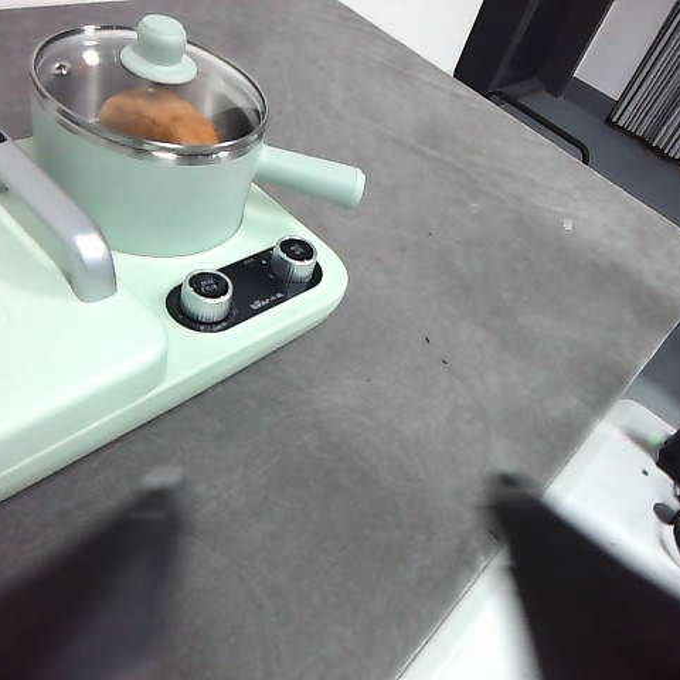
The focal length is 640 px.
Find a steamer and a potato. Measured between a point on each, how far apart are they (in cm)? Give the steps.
Steamer: at (152, 191), depth ≈ 41.6 cm
Potato: at (157, 119), depth ≈ 42.9 cm
Difference across the image ≈ 5.1 cm
Depth difference = 42.9 - 41.6 = 1.3 cm
Total distance = √(difference across the image² + depth difference²) = √(5.1² + 1.3²) = 5.3 cm
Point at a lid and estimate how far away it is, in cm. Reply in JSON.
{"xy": [149, 81], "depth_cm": 42.3}
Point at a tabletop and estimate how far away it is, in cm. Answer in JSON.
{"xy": [469, 313], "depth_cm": 61.8}
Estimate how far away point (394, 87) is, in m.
0.92
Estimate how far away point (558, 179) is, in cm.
87.6
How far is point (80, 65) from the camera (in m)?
0.44
